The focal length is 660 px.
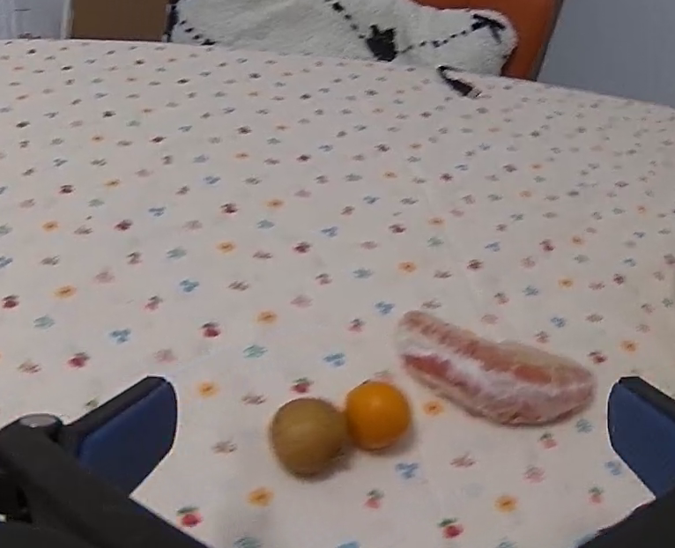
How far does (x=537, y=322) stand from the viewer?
0.308 meters

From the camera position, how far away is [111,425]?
11.3 centimetres

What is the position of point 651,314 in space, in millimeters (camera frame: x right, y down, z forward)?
(169, 24, 328)

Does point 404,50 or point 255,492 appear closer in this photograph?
point 255,492

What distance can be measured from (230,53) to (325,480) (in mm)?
375

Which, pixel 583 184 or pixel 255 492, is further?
pixel 583 184

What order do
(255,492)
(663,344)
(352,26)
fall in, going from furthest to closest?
(352,26), (663,344), (255,492)

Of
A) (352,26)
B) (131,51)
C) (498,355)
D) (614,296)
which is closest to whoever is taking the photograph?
(498,355)

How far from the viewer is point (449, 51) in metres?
0.818

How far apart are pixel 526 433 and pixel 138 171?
0.241 meters

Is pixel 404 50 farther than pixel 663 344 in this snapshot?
Yes

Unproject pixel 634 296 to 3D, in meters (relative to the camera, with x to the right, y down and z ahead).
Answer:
(0.163, 0.014, 0.337)

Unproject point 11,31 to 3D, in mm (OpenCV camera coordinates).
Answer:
(-762, -538, 1304)

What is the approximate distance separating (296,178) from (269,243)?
0.063 metres

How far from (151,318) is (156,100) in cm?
20.2

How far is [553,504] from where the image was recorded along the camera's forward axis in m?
0.228

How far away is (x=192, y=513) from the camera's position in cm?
20.4

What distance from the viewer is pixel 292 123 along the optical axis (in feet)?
1.373

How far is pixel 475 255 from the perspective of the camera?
1.120 feet

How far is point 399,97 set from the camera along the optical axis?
1.587 ft

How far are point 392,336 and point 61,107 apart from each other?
0.263 metres

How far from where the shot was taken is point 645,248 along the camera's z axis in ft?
1.241

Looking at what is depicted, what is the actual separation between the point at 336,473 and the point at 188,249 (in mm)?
133
